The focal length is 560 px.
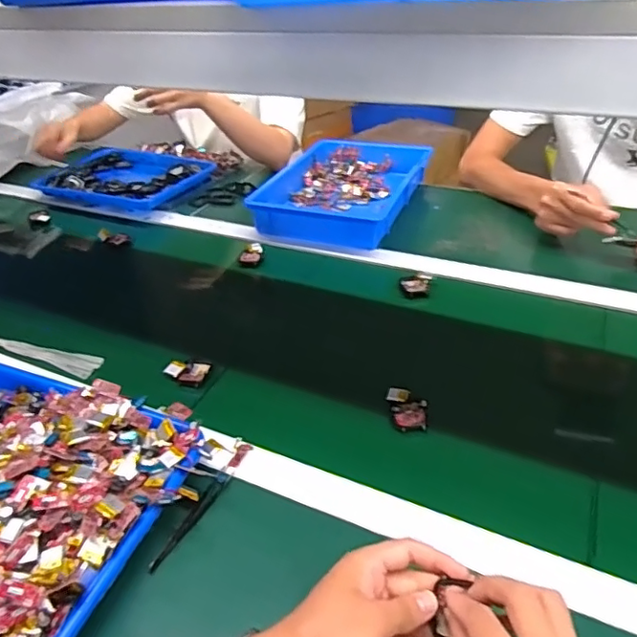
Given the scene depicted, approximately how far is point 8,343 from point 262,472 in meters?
0.405

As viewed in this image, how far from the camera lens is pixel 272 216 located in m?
0.924

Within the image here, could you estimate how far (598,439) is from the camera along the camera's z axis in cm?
116.3

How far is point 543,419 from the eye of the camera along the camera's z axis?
1243 millimetres

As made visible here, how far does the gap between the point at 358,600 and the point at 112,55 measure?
0.420 m

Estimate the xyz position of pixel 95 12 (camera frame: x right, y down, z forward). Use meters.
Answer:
(-0.153, -0.210, 0.366)

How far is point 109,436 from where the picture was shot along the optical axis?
0.546 metres

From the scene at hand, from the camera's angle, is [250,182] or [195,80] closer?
[195,80]

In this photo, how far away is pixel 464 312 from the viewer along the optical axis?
0.775 meters

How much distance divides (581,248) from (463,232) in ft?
0.747

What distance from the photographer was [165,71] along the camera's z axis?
409 millimetres

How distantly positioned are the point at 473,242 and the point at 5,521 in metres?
0.740

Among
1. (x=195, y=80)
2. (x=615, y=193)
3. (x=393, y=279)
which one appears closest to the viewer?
(x=195, y=80)

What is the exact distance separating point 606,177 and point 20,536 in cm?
105.6

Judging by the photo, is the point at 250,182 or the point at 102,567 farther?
the point at 250,182

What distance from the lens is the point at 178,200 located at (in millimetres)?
1040

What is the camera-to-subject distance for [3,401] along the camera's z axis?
60.1cm

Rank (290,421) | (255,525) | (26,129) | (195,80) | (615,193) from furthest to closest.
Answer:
(26,129) > (615,193) > (290,421) > (255,525) > (195,80)

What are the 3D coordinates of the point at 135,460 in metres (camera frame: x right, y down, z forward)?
(-0.175, 0.133, 0.537)

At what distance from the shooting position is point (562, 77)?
300 mm

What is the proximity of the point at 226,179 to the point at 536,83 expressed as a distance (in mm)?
916

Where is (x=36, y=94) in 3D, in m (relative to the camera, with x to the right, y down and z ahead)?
(-0.646, -0.517, 1.230)

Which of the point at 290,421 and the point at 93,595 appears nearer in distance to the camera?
the point at 93,595
